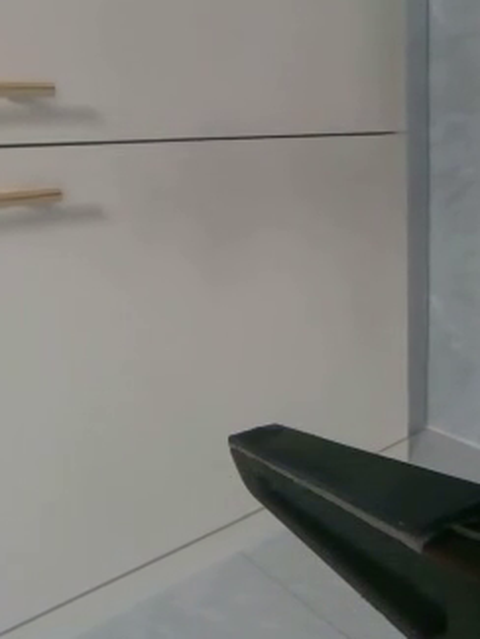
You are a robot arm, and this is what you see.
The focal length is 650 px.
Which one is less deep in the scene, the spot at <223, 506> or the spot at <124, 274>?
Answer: Of the spot at <223, 506> and the spot at <124, 274>, the camera is closer to the spot at <124, 274>.
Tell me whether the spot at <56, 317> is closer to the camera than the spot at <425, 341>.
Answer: Yep.
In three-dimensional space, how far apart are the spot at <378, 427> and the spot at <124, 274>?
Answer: Measured in 3D, the distance from the spot at <378, 427> to the spot at <124, 274> is 16.4 inches.
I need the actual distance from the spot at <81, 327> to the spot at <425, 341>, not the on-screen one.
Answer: The 3D distance between the spot at <81, 327> and the spot at <425, 341> comes to 22.0 inches.
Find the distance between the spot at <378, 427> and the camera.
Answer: Seen from the camera, the spot at <378, 427> lies at a depth of 32.6 inches.
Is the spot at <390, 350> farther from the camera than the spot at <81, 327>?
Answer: Yep.
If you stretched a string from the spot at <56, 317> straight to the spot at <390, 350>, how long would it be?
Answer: The vector from the spot at <56, 317> to the spot at <390, 350> has a length of 17.4 inches.
